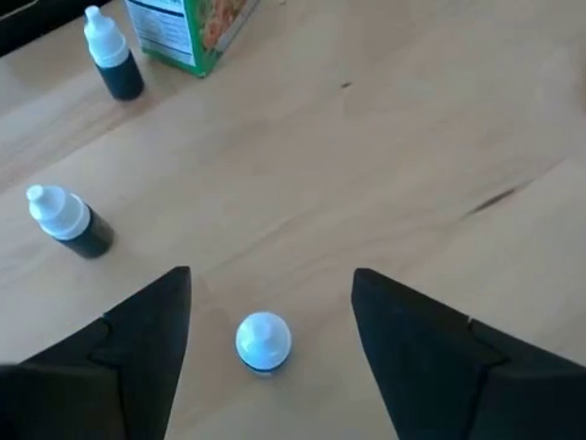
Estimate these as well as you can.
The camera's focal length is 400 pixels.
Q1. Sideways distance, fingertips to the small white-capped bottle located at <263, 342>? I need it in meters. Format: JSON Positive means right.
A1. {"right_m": -0.002}

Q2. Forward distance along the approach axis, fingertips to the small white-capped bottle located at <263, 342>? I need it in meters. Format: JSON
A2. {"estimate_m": 0.021}

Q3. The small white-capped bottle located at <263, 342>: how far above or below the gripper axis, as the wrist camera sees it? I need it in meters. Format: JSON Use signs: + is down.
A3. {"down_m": 0.036}

